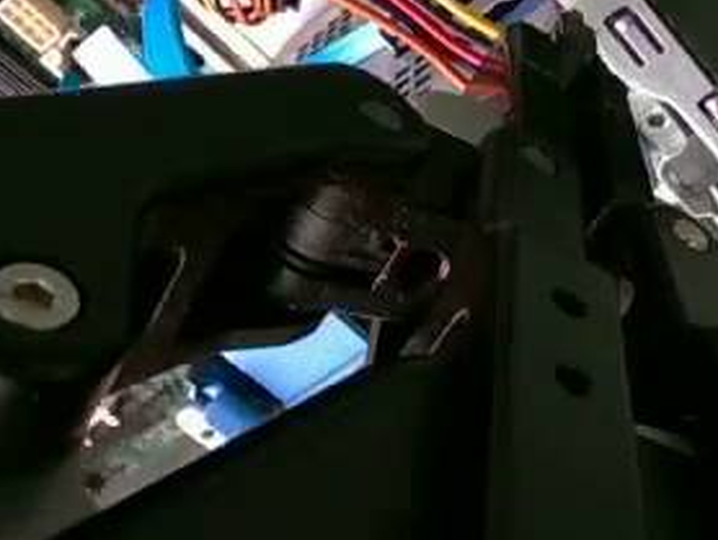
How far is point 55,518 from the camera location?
0.075m

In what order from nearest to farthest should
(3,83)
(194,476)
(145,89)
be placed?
(194,476) → (145,89) → (3,83)

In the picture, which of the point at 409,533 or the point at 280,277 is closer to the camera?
the point at 409,533

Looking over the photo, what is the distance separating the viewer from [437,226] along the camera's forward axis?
11.4 cm

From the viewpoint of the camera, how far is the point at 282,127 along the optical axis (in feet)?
0.337

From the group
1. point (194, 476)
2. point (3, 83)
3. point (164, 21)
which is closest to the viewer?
point (194, 476)

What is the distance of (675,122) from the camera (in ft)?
0.606

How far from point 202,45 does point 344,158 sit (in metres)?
0.255

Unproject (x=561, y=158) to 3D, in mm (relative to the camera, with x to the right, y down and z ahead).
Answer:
(24, -13, 120)

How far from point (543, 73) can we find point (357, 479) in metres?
0.083

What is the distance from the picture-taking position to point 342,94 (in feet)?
0.368

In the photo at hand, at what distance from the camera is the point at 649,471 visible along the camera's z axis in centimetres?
8.9

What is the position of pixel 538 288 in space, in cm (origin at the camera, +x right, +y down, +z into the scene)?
(1.6, 0.2, 9.2)

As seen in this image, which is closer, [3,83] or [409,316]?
[409,316]

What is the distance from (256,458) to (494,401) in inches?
0.71

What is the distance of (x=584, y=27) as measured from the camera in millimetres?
161

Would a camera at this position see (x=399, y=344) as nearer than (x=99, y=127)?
No

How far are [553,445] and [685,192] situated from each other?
13.9 centimetres

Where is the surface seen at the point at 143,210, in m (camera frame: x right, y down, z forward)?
(-0.017, -0.005, 0.086)

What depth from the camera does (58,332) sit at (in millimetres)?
72

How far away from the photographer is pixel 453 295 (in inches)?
4.18

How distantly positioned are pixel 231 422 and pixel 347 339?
1.29 inches

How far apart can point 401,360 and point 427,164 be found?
32mm
